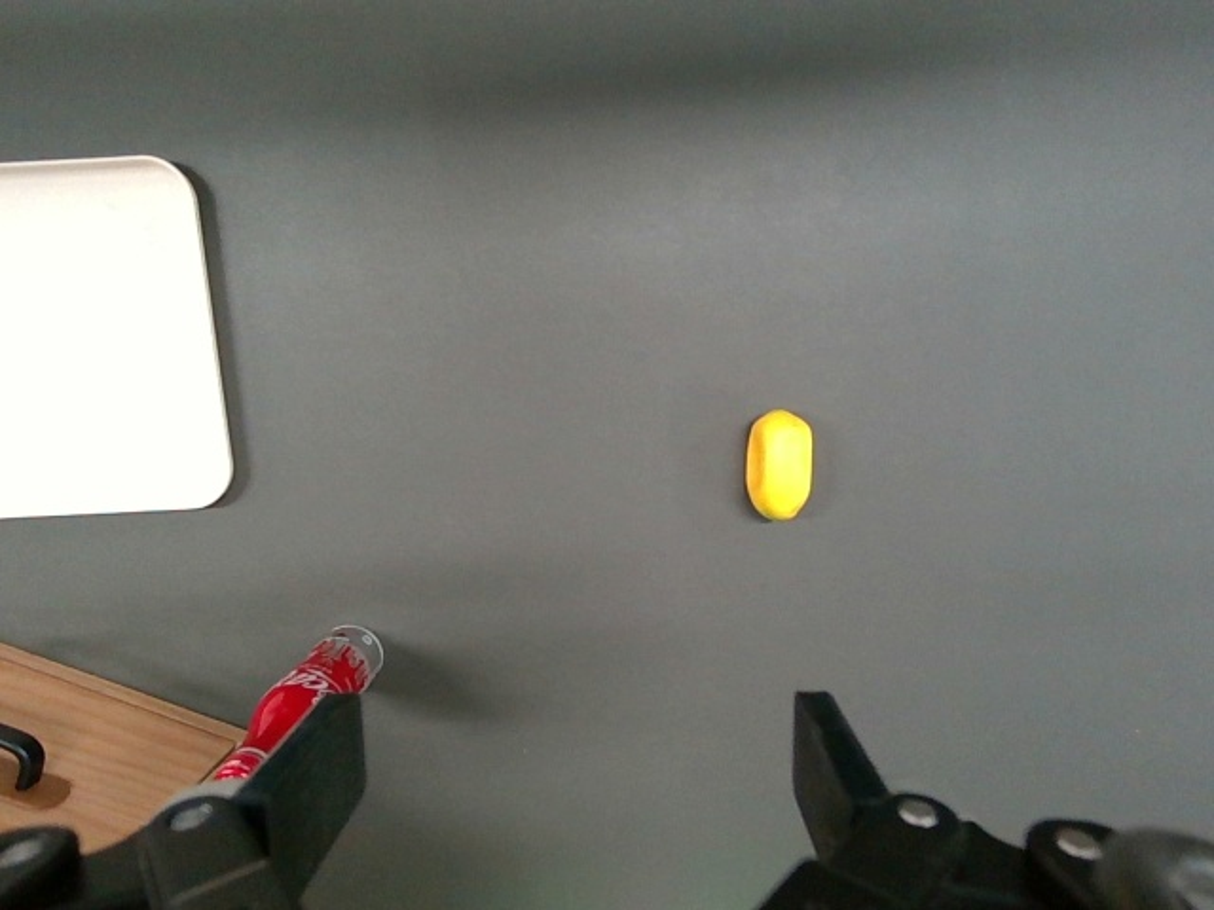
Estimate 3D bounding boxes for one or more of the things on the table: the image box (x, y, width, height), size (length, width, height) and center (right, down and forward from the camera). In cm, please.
1. yellow oval object: [745, 410, 69, 109]; [8.4, 4.7, 3.8]; [13.0, 0.7, 56.1] cm

